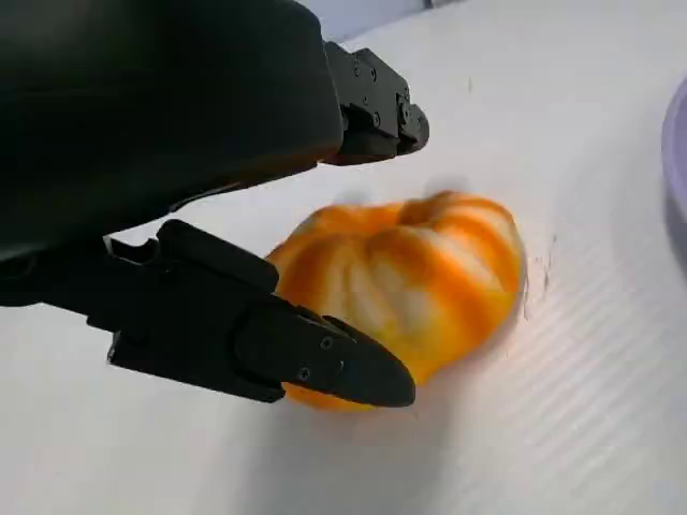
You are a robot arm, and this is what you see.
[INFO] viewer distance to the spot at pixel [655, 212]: 16 cm.
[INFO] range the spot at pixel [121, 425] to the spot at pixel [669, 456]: 23 cm.
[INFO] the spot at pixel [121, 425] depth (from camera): 22 cm.
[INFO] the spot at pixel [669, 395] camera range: 12 cm.
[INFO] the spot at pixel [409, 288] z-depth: 14 cm.
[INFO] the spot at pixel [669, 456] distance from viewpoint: 11 cm.
